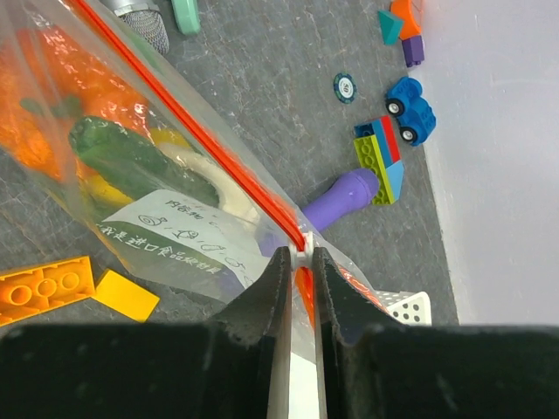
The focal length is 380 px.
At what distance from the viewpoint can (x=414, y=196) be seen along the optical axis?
583mm

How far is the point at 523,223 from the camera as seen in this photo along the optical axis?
54.4 cm

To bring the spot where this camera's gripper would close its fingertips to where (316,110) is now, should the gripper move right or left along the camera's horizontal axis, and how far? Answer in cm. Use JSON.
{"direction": "right", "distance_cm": 3.7}

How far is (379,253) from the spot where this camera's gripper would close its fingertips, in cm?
40.5

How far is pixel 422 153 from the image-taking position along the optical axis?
59.8 centimetres

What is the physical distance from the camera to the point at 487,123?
0.540m

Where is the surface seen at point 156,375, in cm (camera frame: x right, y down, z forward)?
(-1.0, 1.4, 3.2)

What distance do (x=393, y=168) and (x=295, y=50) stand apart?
197 mm

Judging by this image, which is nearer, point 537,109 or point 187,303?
point 187,303

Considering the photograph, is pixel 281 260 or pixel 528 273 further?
pixel 528 273

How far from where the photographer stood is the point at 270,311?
8.4 centimetres

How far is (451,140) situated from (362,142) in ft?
0.641

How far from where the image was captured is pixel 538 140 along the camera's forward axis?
0.494 meters

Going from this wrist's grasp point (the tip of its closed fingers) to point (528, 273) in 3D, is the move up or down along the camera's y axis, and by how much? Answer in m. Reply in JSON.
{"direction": "down", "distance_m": 0.084}

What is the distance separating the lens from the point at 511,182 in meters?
0.539

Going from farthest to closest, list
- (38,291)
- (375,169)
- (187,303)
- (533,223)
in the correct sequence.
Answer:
(533,223), (375,169), (187,303), (38,291)

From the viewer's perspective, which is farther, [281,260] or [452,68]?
[452,68]

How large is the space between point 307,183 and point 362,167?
0.101 metres

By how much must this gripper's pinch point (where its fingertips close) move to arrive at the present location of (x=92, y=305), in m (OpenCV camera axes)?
(-0.161, 0.061, 0.168)

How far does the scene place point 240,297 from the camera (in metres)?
0.094

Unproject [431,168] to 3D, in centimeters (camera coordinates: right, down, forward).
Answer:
(25.6, -6.9, 61.4)

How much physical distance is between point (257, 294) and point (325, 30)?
45.7 centimetres

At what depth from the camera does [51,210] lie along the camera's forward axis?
303mm

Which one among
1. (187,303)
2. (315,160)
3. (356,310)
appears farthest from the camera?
(315,160)

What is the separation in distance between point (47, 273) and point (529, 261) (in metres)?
0.619

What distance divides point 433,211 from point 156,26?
493 millimetres

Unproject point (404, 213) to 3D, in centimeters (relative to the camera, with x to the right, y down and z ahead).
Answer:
(19.3, 0.6, 56.5)
